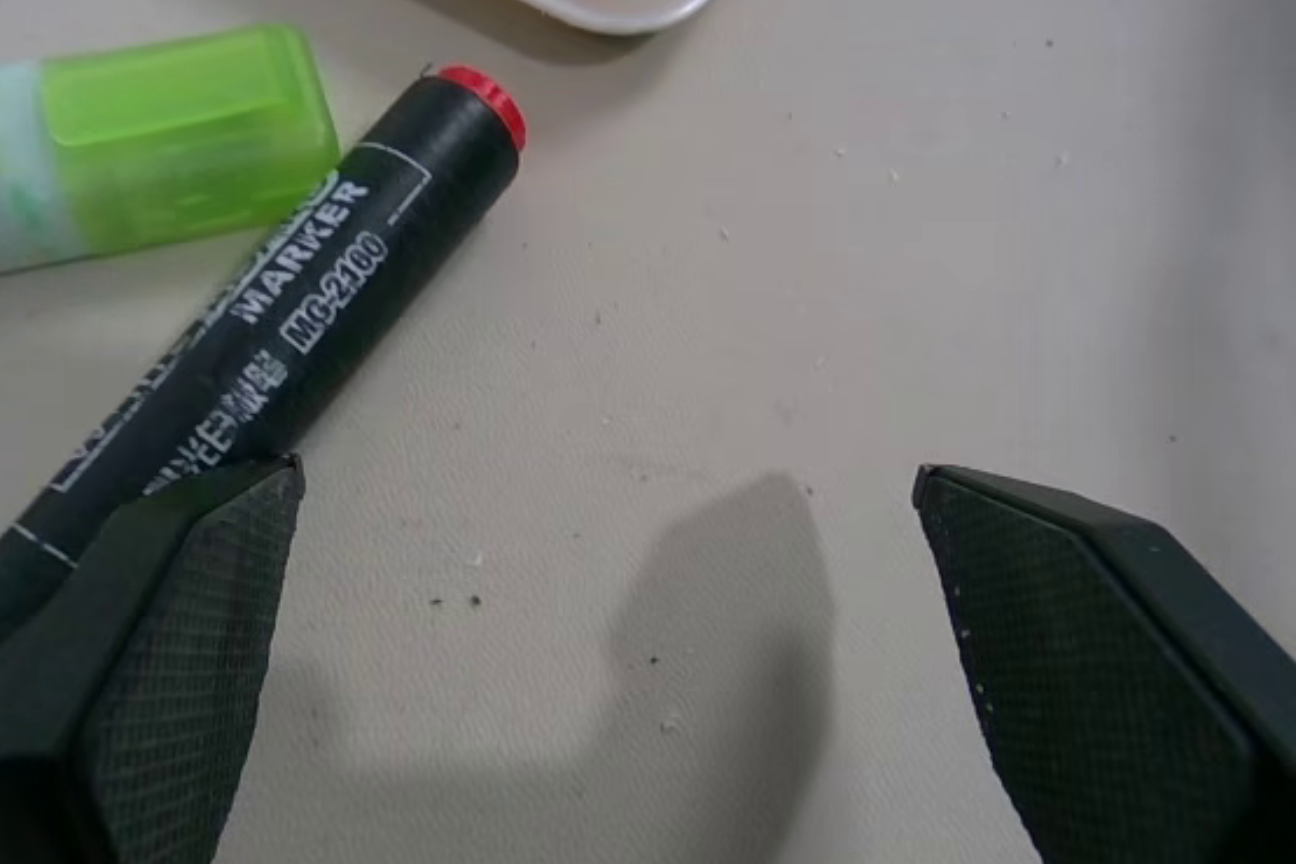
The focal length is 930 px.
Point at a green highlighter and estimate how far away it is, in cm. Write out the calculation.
Location: (38, 162)
Edge pixels: (40, 62), (75, 258)
Apparent span = √((75 − 40)² + (258 − 62)²) = 199 px
True span ≈ 2.4 cm
Distance = focal length × true span ÷ apparent span = 930 × 2.4 ÷ 199 = 11.2 cm
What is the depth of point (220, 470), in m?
0.10
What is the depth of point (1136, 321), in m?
0.13
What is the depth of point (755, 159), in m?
0.13
